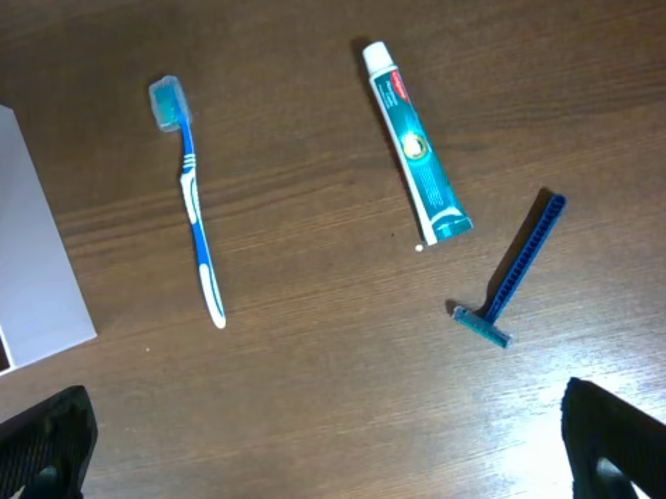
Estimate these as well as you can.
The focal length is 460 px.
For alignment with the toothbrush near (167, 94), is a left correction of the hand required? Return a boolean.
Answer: True
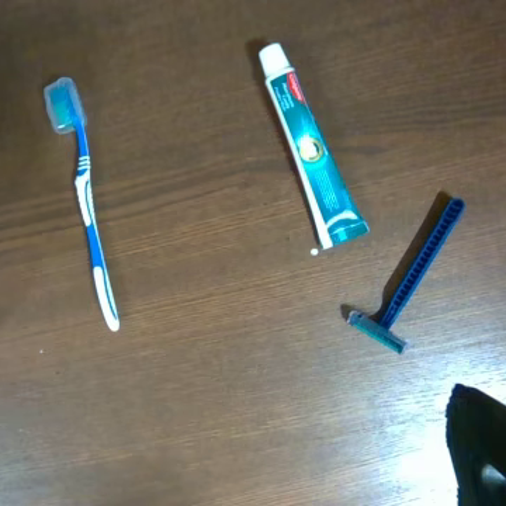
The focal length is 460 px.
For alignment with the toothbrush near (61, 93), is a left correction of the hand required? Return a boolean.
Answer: True
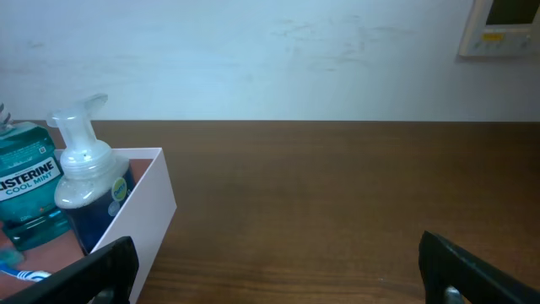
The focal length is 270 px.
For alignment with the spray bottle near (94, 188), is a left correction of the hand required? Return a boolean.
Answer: True
